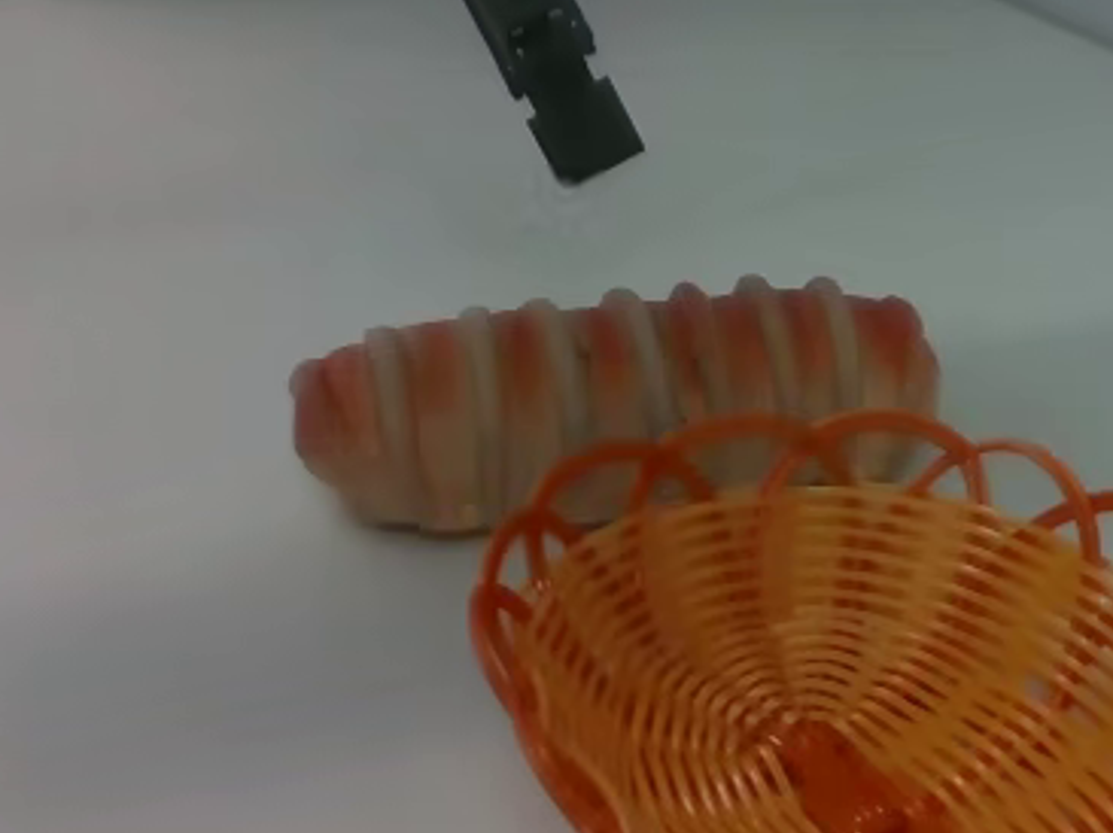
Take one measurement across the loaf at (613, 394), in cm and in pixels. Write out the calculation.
Physical size ≈ 14.1 cm
Edge pixels: (299, 456), (926, 334)
Apparent size = √((926 - 299)² + (456 - 334)²) = 639 px
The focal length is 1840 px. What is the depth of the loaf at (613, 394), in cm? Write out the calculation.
Distance from the camera = focal length · physical size / apparent size = 1840 · 14.1 / 639 = 40.6 cm
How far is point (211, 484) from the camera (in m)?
0.415
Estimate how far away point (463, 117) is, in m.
0.657
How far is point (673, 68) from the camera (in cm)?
72.0
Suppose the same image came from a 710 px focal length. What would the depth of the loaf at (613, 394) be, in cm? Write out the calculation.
Distance from the camera = focal length · physical size / apparent size = 710 · 14.1 / 639 = 15.7 cm
